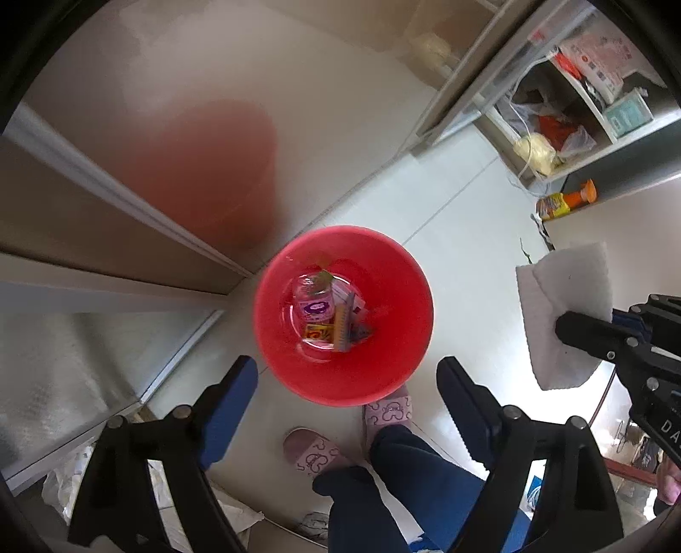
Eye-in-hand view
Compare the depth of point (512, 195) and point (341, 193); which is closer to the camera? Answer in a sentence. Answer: Of point (512, 195) and point (341, 193), the lower depth value goes to point (341, 193).
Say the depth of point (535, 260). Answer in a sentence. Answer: The estimated depth of point (535, 260) from the camera is 60.4 centimetres.
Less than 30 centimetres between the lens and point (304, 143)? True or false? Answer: true
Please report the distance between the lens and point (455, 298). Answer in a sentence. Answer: By my estimate, point (455, 298) is 54.5 centimetres from the camera.
